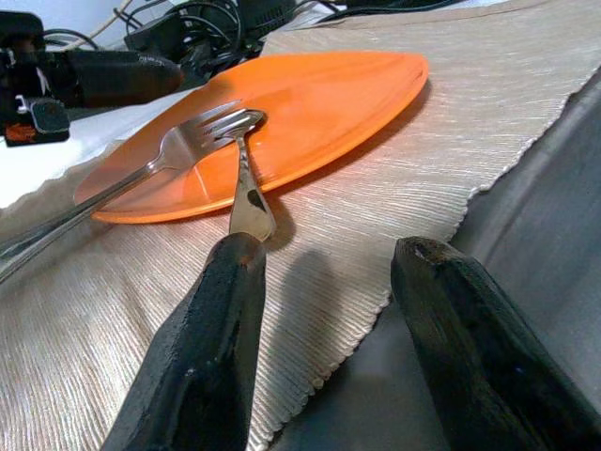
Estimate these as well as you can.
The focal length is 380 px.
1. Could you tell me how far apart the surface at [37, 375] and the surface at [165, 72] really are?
around 18cm
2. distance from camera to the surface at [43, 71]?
around 19cm
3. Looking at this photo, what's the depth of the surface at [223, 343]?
around 6cm
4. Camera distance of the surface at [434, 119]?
around 19cm
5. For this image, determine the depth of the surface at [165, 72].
around 23cm
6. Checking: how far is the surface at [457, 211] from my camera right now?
around 13cm
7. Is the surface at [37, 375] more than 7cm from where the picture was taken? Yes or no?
yes
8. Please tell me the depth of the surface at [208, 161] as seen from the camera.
around 23cm
